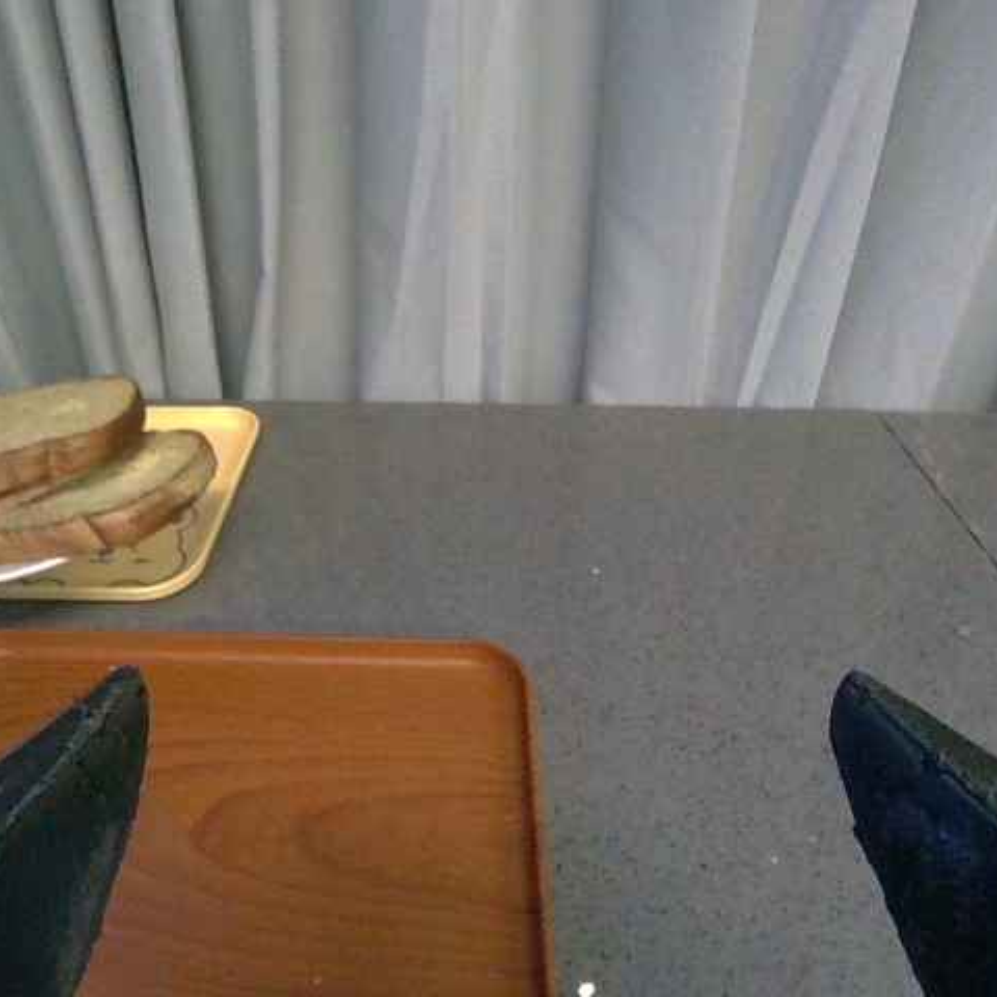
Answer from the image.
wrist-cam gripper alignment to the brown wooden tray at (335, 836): Left 0.05 m and down 0.23 m
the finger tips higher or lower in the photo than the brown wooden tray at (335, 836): Higher
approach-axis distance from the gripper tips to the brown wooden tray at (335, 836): 0.16 m
